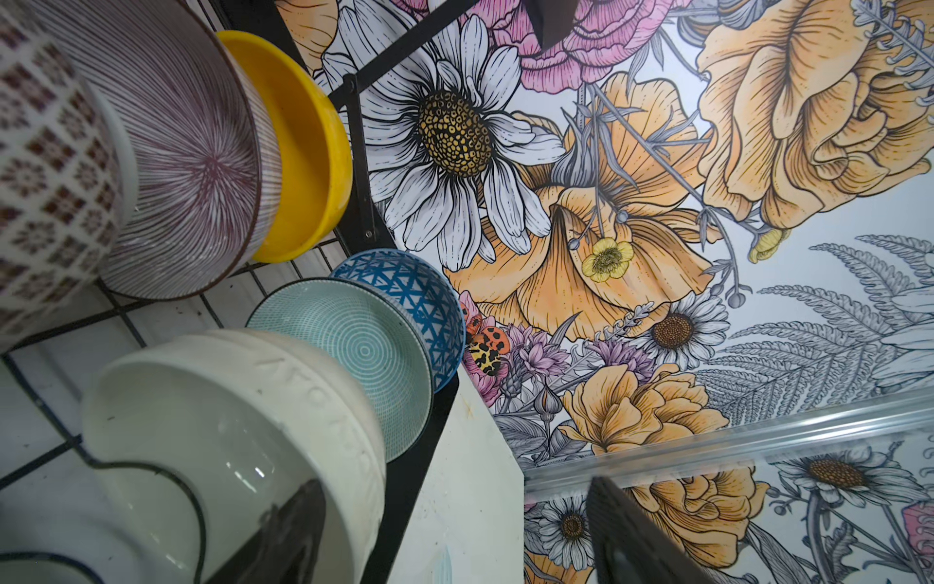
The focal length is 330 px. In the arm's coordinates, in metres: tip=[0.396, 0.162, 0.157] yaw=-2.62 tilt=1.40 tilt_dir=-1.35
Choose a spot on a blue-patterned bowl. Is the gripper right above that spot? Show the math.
Blue-patterned bowl: at (394, 272)
Going straight down, the gripper lands at: (174, 552)
Error right in the image: about 0.024 m
Error up in the image: about 0.156 m
Image right, in the arm's axes = (cos(yaw), sin(yaw)) = (cos(-2.62), sin(-2.62)) = (-0.867, -0.498)
Image up, in the arm's axes = (-sin(yaw), cos(yaw)) = (0.498, -0.867)
Move = error right * image right + error up * image up = 0.024 * (-0.867, -0.498) + 0.156 * (0.498, -0.867) = (0.057, -0.147) m
Target = tip + move = (0.396, 0.162) + (0.057, -0.147) = (0.453, 0.015) m
Length of the move = sqrt(0.057^2 + (-0.147)^2) = 0.158 m
Lined up (within 0.02 m)? 0.158 >= 0.02, so no
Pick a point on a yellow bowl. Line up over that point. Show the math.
Yellow bowl: at (306, 120)
Going straight down, the gripper lands at: (174, 552)
Error right in the image: about -0.076 m, ignoring height (the point only appears right of the landing spot because of the viewpoint)
Error up in the image: about 0.169 m
Image right, in the arm's axes = (cos(yaw), sin(yaw)) = (cos(-2.62), sin(-2.62)) = (-0.867, -0.498)
Image up, in the arm's axes = (-sin(yaw), cos(yaw)) = (0.498, -0.867)
Move = error right * image right + error up * image up = -0.076 * (-0.867, -0.498) + 0.169 * (0.498, -0.867) = (0.150, -0.109) m
Target = tip + move = (0.396, 0.162) + (0.150, -0.109) = (0.546, 0.053) m
Length of the move = sqrt(0.150^2 + (-0.109)^2) = 0.185 m
Lined up before the move (within 0.02 m)? 0.185 >= 0.02, so no
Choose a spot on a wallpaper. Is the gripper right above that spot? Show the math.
Wallpaper: at (659, 189)
Going straight down, the gripper lands at: (174, 552)
Error right in the image: about 0.208 m
Error up in the image: about 0.343 m
Image right, in the arm's axes = (cos(yaw), sin(yaw)) = (cos(-2.62), sin(-2.62)) = (-0.867, -0.498)
Image up, in the arm's axes = (-sin(yaw), cos(yaw)) = (0.498, -0.867)
Move = error right * image right + error up * image up = 0.208 * (-0.867, -0.498) + 0.343 * (0.498, -0.867) = (-0.010, -0.401) m
Target = tip + move = (0.396, 0.162) + (-0.010, -0.401) = (0.386, -0.239) m
Length of the move = sqrt((-0.010)^2 + (-0.401)^2) = 0.401 m
Lined up (within 0.02 m)? 0.401 >= 0.02, so no
